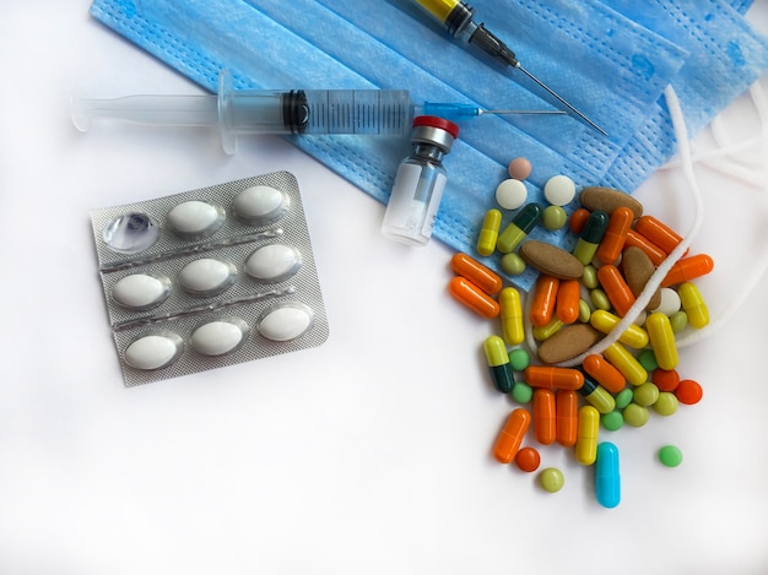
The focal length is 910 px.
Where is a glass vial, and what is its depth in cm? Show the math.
Location: (420, 182)
Edge pixels: (403, 242), (438, 118)
Size in the image = sqrt((438 - 403)^2 + (242 - 118)^2) = 129 px
Real size: about 3.9 cm
Distance = focal length * real size / size in the image = 910 * 3.9 / 129 = 27.5 cm
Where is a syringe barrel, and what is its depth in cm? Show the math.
Location: (318, 112)
Edge pixels: (220, 112), (411, 112)
Size in the image = 411 - 220 = 191 px
Real size: about 5.8 cm
Distance = focal length * real size / size in the image = 910 * 5.8 / 191 = 27.6 cm
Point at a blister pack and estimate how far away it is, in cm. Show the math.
Location: (209, 277)
Edge pixels: (106, 302), (312, 255)
Size in the image = sqrt((312 - 106)^2 + (302 - 255)^2) = 211 px
Real size: about 6.6 cm
Distance = focal length * real size / size in the image = 910 * 6.6 / 211 = 28.5 cm
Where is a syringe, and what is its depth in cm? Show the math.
Location: (277, 112)
Edge pixels: (71, 112), (561, 112)
Size in the image = 561 - 71 = 490 px
Real size: about 15.0 cm
Distance = focal length * real size / size in the image = 910 * 15.0 / 490 = 27.9 cm
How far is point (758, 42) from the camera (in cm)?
27.9
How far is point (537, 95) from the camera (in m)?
0.28
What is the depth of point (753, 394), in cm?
28.9
